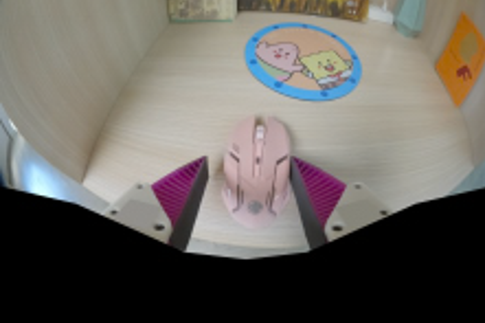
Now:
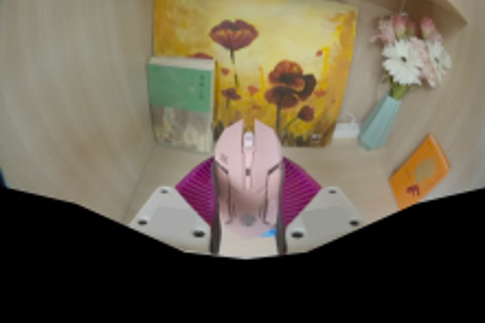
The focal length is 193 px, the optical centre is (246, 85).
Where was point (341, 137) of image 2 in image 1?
[376, 18]
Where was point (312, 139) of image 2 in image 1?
[348, 7]
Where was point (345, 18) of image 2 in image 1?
out of view
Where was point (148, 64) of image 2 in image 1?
out of view
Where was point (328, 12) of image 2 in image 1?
out of view
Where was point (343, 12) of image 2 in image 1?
out of view
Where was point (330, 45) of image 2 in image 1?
out of view
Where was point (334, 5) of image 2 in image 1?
out of view
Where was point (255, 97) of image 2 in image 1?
out of view
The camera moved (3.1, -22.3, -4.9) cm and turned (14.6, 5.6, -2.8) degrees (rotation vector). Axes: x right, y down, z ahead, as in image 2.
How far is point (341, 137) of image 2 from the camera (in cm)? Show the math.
Same point in image 1: (376, 18)
Lens distortion: too large to triangulate
Depth by eye: about 55.5 cm
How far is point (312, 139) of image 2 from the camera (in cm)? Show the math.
Same point in image 1: (348, 7)
Lens distortion: too large to triangulate
Depth by eye: about 50.6 cm
